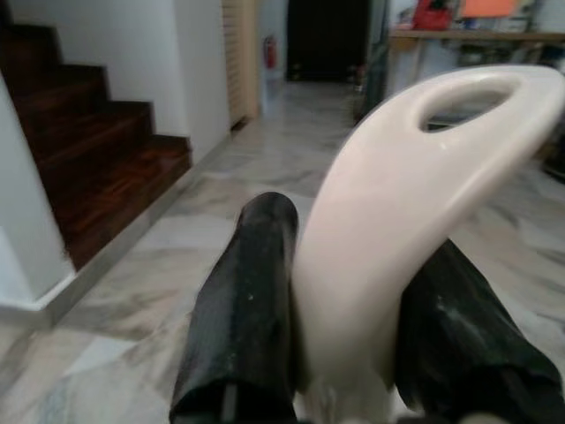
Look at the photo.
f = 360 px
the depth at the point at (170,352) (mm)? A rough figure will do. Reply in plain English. I'd estimate 936mm.
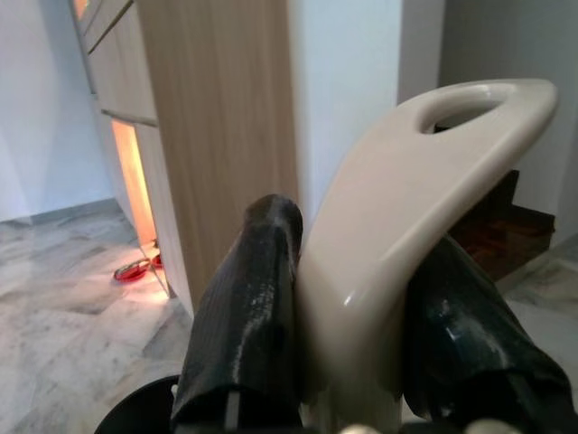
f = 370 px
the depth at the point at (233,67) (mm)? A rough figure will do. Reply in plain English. I'd estimate 1038mm.
